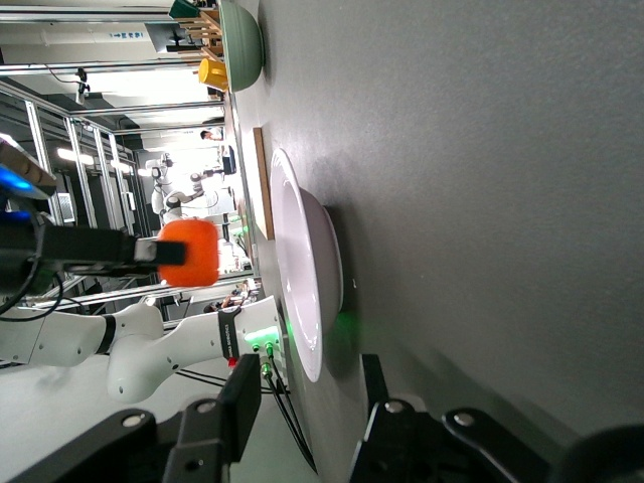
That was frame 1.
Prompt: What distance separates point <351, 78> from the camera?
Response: 24.6 centimeters

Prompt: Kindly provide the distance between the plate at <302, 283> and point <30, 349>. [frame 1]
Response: 62.6 centimeters

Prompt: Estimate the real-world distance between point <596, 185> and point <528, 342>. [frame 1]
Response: 5.5 centimeters

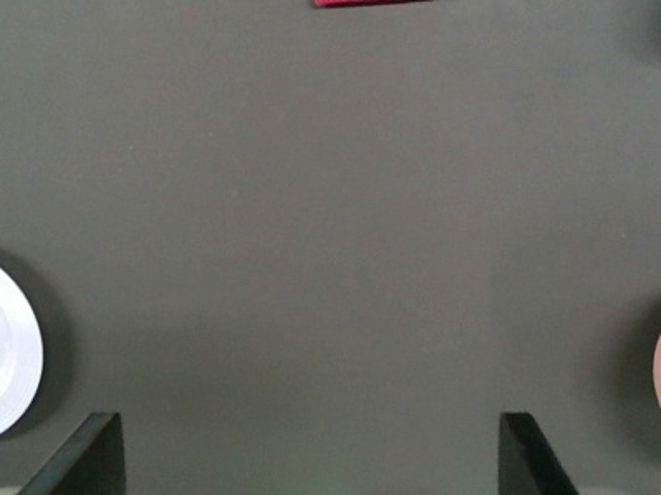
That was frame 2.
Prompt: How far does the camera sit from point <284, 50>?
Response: 59.0 centimeters

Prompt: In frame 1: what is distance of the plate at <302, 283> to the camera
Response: 43.2 centimeters

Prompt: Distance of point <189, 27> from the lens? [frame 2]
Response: 58.9 centimeters

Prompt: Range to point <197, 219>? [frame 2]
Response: 63.3 centimeters

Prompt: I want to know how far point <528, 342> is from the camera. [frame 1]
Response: 12.4 centimeters

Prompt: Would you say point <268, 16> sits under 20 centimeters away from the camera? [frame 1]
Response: nope

